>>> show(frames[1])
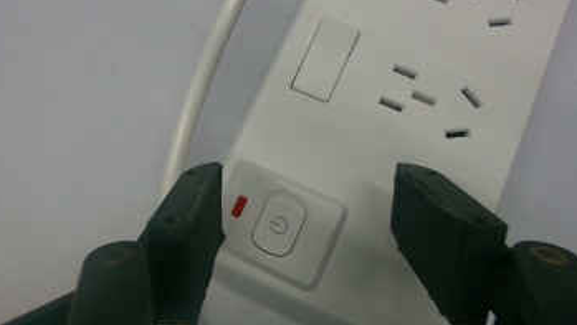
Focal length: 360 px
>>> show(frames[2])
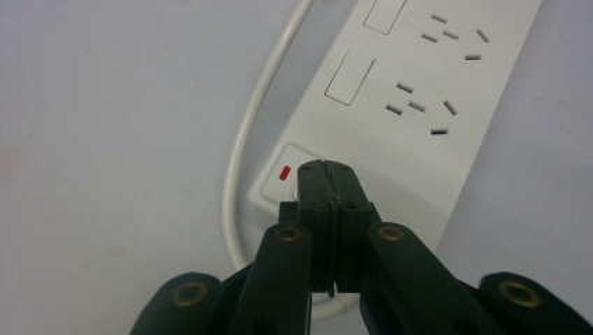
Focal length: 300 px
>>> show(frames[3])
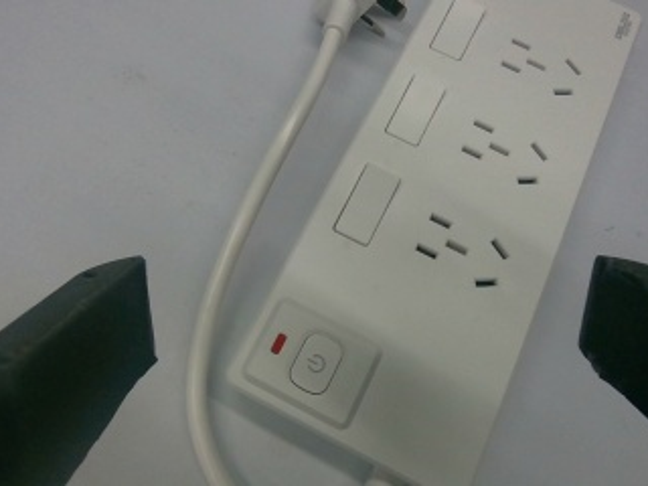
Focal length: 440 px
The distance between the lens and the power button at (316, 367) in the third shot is 14 cm.
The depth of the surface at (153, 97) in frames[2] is 18 cm.
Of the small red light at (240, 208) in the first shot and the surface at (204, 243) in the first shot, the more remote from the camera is the small red light at (240, 208) in the first shot.
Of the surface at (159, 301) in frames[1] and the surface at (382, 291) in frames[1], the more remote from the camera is the surface at (382, 291) in frames[1].
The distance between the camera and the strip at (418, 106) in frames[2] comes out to 14 cm.
